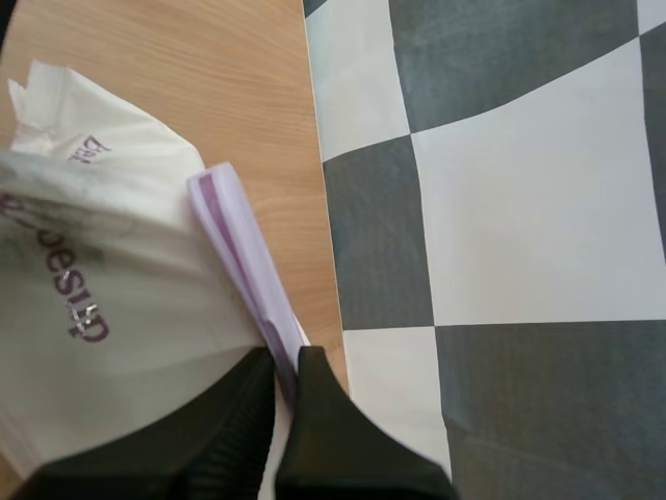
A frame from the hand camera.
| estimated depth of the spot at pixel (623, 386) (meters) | 0.21 |
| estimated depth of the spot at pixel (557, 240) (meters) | 0.24 |
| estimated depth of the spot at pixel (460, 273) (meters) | 0.30 |
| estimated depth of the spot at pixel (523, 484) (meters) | 0.25 |
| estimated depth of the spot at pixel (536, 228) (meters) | 0.25 |
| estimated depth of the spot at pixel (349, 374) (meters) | 0.36 |
